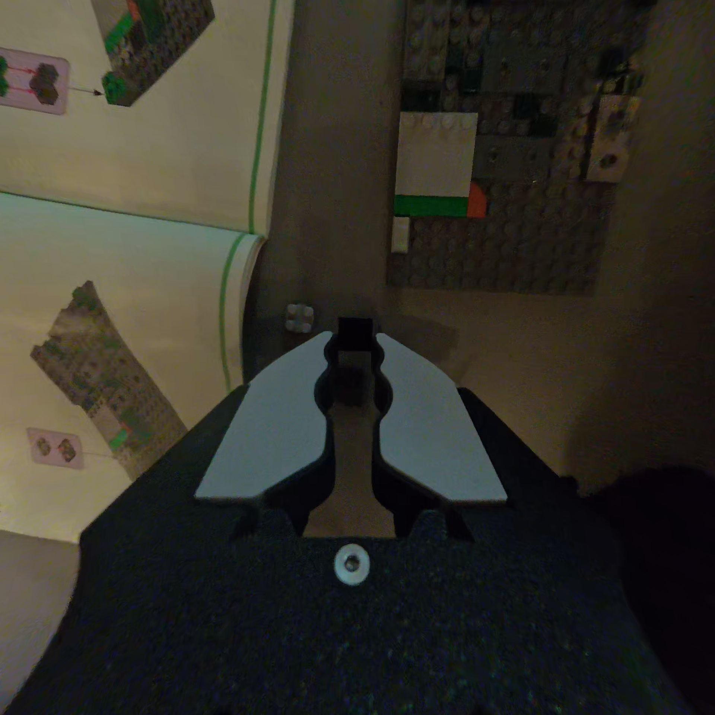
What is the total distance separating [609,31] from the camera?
0.121 meters

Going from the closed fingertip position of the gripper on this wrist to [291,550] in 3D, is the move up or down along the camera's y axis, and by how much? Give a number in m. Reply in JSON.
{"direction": "down", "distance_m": 0.042}

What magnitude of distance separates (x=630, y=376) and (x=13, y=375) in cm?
30.7

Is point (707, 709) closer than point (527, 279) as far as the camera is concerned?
No

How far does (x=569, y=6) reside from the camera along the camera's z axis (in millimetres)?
120

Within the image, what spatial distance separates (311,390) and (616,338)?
6.01 inches

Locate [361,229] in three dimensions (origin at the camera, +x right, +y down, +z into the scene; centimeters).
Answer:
(0.2, -6.0, 14.2)

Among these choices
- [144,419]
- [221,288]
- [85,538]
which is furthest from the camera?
[144,419]

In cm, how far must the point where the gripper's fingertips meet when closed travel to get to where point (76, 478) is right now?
17.8

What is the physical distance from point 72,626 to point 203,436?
37 millimetres

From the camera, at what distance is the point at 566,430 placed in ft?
0.513

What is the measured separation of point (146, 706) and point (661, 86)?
9.34 inches

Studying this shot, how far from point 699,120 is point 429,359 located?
0.500 feet

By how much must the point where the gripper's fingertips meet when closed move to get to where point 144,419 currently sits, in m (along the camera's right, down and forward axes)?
(-0.109, 0.041, 0.011)

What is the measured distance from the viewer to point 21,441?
16.6 cm

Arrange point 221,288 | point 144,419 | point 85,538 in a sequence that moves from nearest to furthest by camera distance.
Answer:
point 85,538, point 221,288, point 144,419

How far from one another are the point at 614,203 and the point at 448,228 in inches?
2.96

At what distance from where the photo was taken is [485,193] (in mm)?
135

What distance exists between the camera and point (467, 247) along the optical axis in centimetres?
14.0

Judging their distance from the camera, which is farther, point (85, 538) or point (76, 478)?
point (76, 478)

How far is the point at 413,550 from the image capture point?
51 millimetres

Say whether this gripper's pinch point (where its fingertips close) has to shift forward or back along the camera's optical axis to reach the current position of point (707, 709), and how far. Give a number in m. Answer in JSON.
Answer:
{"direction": "forward", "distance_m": 0.021}

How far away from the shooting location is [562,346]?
14.9cm

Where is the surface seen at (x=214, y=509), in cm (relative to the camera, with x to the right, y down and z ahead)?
(-2.9, 3.1, 6.0)

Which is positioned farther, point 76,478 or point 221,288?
point 76,478

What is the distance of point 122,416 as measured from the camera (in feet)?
0.510

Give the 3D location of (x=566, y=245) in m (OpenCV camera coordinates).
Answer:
(0.096, -0.052, 0.138)
